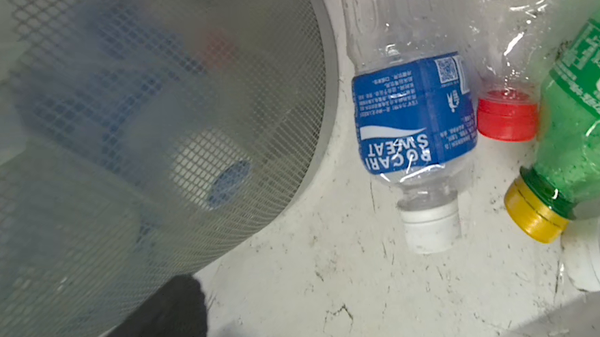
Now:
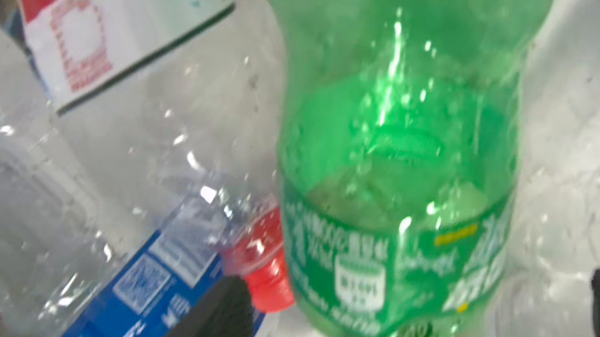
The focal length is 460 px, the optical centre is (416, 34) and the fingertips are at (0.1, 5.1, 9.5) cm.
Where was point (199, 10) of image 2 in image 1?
out of view
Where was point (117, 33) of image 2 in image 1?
out of view
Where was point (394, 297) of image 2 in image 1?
out of view
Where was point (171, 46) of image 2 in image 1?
out of view
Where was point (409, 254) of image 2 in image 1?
out of view
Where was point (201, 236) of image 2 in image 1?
[484, 66]
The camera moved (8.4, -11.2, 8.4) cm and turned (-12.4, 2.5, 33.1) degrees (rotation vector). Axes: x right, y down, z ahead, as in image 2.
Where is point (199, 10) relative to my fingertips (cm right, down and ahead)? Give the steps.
Same point in image 1: out of view, so can't triangulate
Depth by eye: about 11.8 cm
Right of the camera = (x - centre x) * depth / focal length = (199 - 416) * 11.8 / 460 = -5.6 cm
Down from the camera = (y - centre y) * depth / focal length = (10 - 34) * 11.8 / 460 = -0.6 cm
Offset = (right, down, depth) - fingertips = (-5.6, -0.6, 11.8) - (0.1, 5.1, 9.5) = (-5.7, -5.7, 2.3) cm
Between the fingers? no
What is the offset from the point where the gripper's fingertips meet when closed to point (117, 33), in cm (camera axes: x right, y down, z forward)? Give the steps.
Same point in image 1: out of view, so can't triangulate
Depth by eye: about 11.3 cm
Right of the camera = (x - centre x) * depth / focal length = (117 - 416) * 11.3 / 460 = -7.3 cm
Down from the camera = (y - centre y) * depth / focal length = (33 - 34) * 11.3 / 460 = 0.0 cm
Offset = (right, down, depth) - fingertips = (-7.3, 0.0, 11.3) - (0.1, 5.1, 9.5) = (-7.4, -5.1, 1.8) cm
Between the fingers? no
